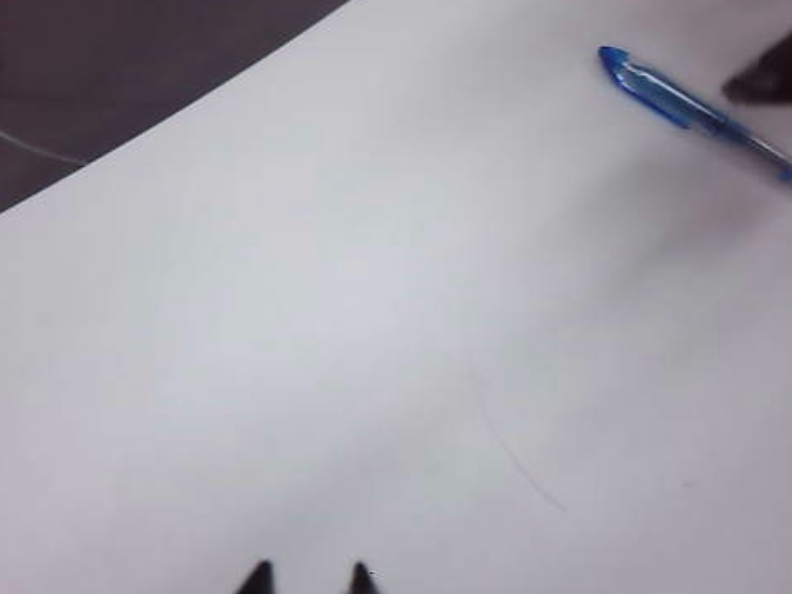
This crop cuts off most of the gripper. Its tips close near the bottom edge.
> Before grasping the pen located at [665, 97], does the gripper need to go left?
no
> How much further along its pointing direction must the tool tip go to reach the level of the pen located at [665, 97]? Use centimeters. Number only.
29.4
